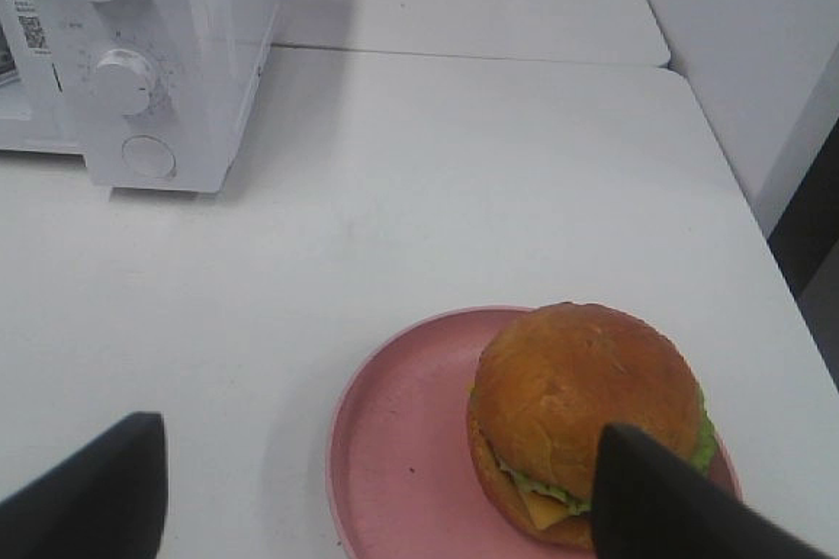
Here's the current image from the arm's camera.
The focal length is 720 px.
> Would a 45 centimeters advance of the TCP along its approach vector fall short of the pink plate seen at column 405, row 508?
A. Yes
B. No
B
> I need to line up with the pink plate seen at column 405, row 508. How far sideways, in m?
Right 0.012 meters.
